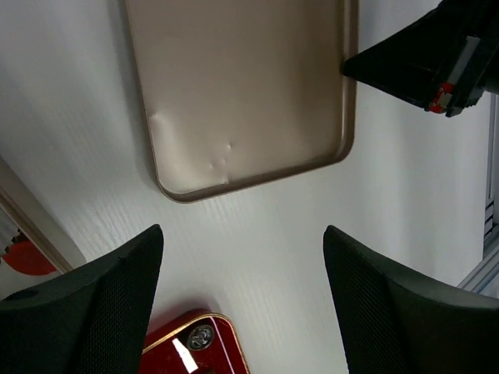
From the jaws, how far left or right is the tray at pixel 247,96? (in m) Right: 0.003 m
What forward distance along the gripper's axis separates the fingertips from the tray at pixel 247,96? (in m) 0.130 m
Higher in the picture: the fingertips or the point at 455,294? The fingertips
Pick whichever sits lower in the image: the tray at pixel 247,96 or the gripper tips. The gripper tips
